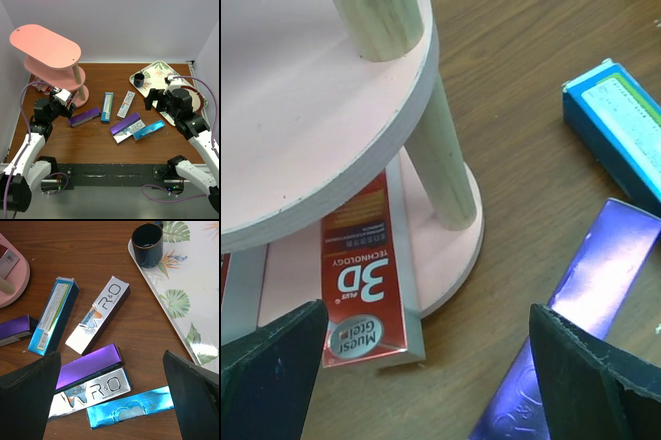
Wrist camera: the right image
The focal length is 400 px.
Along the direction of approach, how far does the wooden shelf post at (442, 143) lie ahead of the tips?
0.104m
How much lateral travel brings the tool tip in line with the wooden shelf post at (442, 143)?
0.006m to the right
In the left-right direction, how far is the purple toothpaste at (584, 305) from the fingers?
0.094m to the right
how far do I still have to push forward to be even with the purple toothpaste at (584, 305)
0.057m
